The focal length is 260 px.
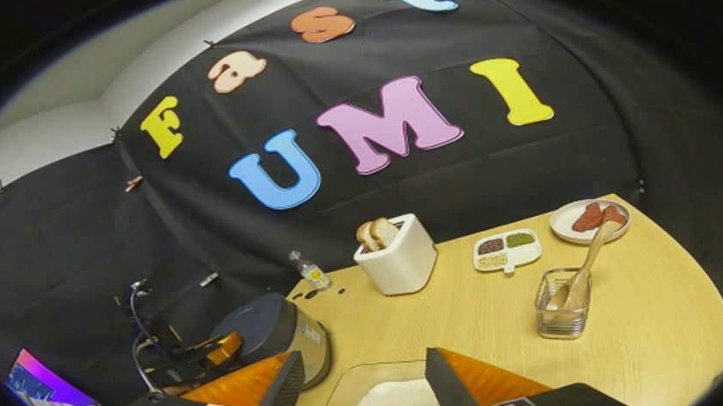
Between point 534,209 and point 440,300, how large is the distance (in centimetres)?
48.6

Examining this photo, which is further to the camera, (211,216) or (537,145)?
(211,216)

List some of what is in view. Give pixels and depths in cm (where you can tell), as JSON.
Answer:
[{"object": "plate", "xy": [565, 221], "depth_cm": 48.5}, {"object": "wooden spoon", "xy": [591, 256]}, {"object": "wire chopstick holder", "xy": [563, 317]}, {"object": "cooker", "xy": [275, 334]}, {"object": "lit screen", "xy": [41, 377]}, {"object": "small bottle", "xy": [310, 271], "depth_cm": 77.4}]

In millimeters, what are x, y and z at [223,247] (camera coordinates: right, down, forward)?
(-592, 185, 998)

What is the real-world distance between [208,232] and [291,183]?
47.4 centimetres

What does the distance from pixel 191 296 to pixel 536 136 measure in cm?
155.4

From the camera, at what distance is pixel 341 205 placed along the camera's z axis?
870 mm

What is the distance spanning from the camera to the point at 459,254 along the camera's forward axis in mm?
603

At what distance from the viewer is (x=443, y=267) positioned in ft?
1.93

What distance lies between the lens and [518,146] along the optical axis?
0.63 metres

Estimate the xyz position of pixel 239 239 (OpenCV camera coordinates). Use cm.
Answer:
(-50.0, 14.7, 98.1)

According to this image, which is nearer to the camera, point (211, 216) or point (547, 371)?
point (547, 371)

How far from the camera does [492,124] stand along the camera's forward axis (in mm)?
629

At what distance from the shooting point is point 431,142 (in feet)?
2.31

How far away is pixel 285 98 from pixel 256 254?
72.6cm

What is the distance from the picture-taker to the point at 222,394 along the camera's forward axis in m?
0.07

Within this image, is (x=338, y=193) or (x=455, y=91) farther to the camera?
(x=338, y=193)

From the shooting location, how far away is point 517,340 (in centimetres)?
28.8
